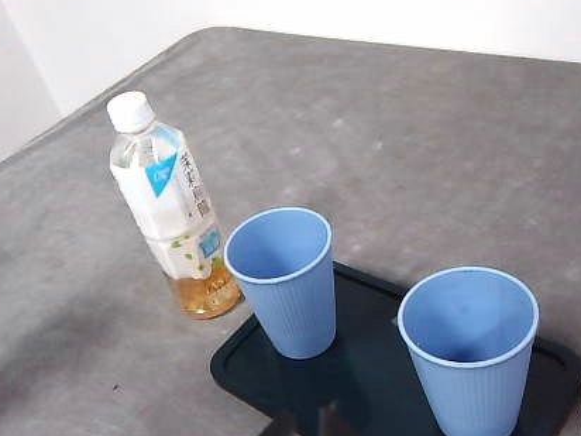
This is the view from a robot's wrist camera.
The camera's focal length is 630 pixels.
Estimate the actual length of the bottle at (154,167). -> 21.2 cm
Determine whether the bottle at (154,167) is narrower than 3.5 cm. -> no
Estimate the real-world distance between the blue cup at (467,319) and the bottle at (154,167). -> 25.7 cm
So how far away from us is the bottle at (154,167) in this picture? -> 48.3 cm
